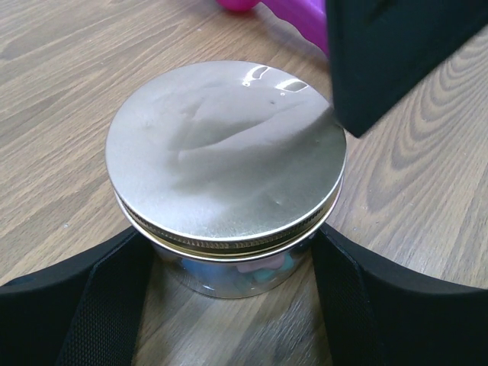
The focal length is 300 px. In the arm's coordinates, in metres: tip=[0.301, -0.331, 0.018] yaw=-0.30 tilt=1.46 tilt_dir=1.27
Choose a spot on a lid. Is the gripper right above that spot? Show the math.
Lid: at (225, 149)
Where the gripper would land: (233, 224)
Error right in the image ≈ -0.001 m
Error up in the image ≈ -0.003 m
Image right, in the arm's axes = (cos(yaw), sin(yaw)) = (cos(-0.30), sin(-0.30)) = (0.955, -0.296)
Image up, in the arm's axes = (-sin(yaw), cos(yaw)) = (0.296, 0.955)
Move = error right × image right + error up × image up = -0.001 × (0.955, -0.296) + (-0.003) × (0.296, 0.955) = (-0.002, -0.003) m
New position = tip + move = (0.301, -0.331) + (-0.002, -0.003) = (0.299, -0.334) m
Length of the move = √((-0.002)² + (-0.003)²) = 0.004 m
Lined up (within 0.02 m)? 0.004 < 0.02, so yes
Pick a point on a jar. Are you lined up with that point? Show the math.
Jar: at (229, 278)
Where the gripper would land: (233, 224)
Error right in the image ≈ 0.000 m
Error up in the image ≈ -0.036 m
Image right, in the arm's axes = (cos(yaw), sin(yaw)) = (cos(-0.30), sin(-0.30)) = (0.955, -0.296)
Image up, in the arm's axes = (-sin(yaw), cos(yaw)) = (0.296, 0.955)
Move = error right × image right + error up × image up = 0.000 × (0.955, -0.296) + (-0.036) × (0.296, 0.955) = (-0.011, -0.034) m
New position = tip + move = (0.301, -0.331) + (-0.011, -0.034) = (0.290, -0.365) m
Length of the move = √((-0.011)² + (-0.034)²) = 0.036 m
Lined up (within 0.02 m)? 0.036 ≥ 0.02, so no
